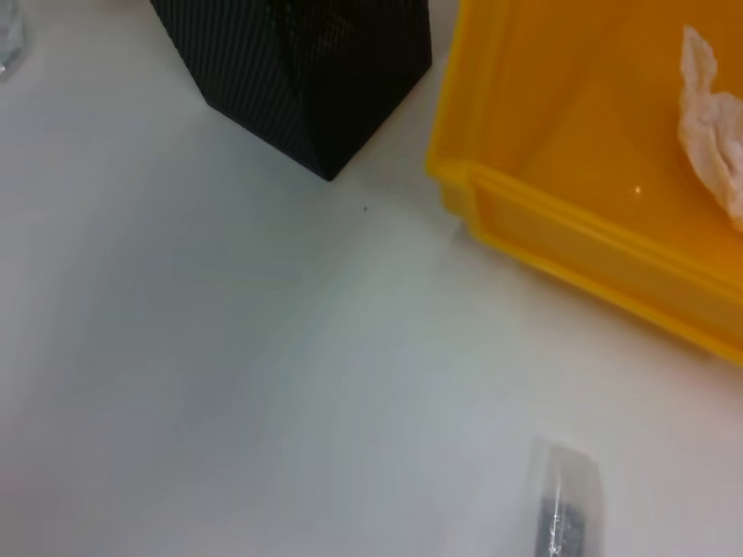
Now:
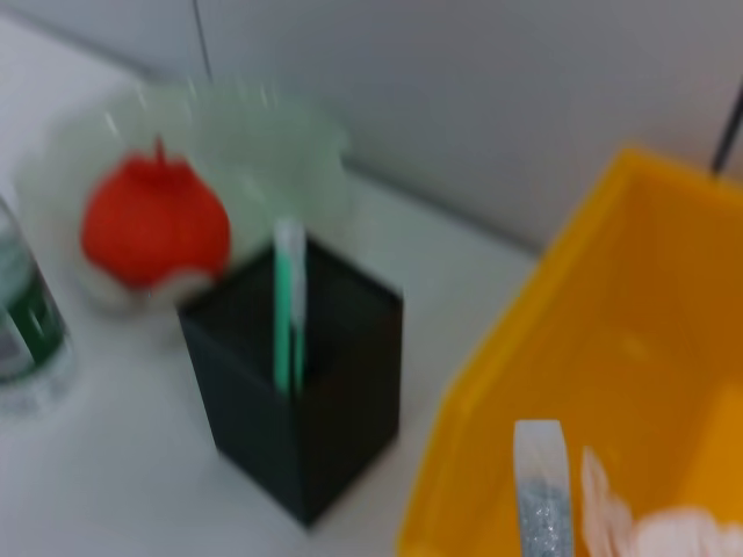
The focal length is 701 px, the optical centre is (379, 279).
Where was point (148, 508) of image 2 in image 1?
[141, 181]
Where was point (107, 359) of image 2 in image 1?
[61, 19]
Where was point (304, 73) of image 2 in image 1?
out of view
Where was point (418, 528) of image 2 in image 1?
[457, 139]
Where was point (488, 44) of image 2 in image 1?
out of view
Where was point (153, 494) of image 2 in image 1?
[145, 165]
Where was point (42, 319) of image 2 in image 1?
out of view
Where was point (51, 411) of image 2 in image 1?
[10, 88]
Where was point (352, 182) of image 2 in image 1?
out of view
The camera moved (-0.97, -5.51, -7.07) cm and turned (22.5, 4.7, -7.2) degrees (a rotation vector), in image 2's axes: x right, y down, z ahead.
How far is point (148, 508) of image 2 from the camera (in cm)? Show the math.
Same point in image 1: (141, 181)
Lens distortion: small
Corrected for the turn = (141, 181) rotated by (-22.5, -4.7, 7.2) degrees = (67, 427)
Shift in x = 67 - 148 = -81 px
Pixels from centre = 67 - 379 = -312 px
Depth = (focal length * move right - pixels from centre * move ahead) / shift = (701 * (-0.97) - (-312) * (-7.07)) / (-81) = (-679.97 - 2205.84) / (-81) = -2885.81 / (-81) = 35.6 cm
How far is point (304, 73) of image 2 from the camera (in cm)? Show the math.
Same point in image 1: out of view, so can't triangulate
Estimated depth: about 52.7 cm
